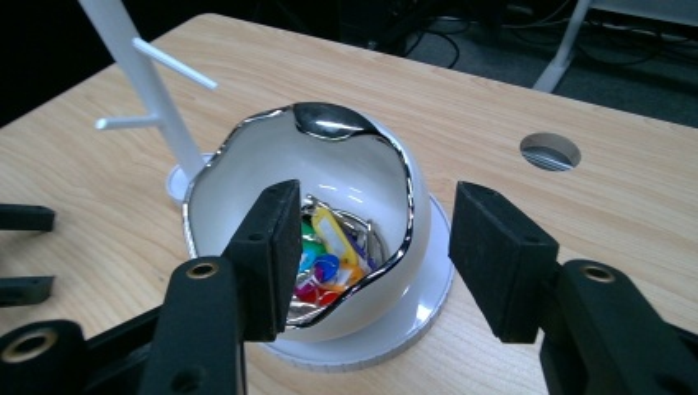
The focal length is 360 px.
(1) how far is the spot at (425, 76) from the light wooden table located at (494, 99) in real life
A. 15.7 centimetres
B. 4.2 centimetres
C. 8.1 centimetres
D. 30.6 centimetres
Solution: C.
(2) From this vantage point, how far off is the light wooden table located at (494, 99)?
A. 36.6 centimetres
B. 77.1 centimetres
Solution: A.
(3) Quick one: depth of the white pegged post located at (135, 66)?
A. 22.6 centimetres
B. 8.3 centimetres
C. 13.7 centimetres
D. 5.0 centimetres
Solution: A.
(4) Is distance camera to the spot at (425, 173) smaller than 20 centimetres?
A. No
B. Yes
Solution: A.
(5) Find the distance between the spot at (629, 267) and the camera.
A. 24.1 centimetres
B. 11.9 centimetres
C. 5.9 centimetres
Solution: A.
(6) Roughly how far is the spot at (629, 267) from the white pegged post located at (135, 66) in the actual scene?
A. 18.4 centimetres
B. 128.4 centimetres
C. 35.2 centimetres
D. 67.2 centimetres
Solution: C.
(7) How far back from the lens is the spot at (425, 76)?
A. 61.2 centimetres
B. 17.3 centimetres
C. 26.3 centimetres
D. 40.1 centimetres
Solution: D.
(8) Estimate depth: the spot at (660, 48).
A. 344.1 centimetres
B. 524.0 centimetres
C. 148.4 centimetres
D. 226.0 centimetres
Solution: C.
